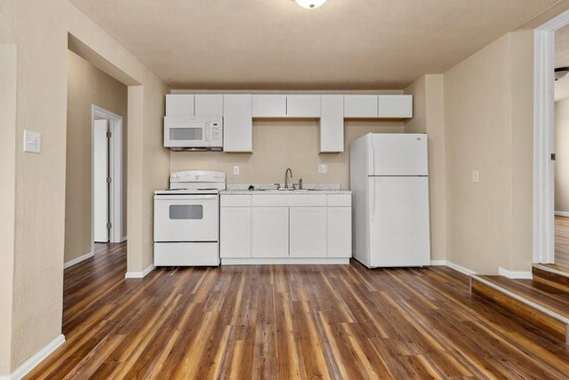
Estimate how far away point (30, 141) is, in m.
1.762
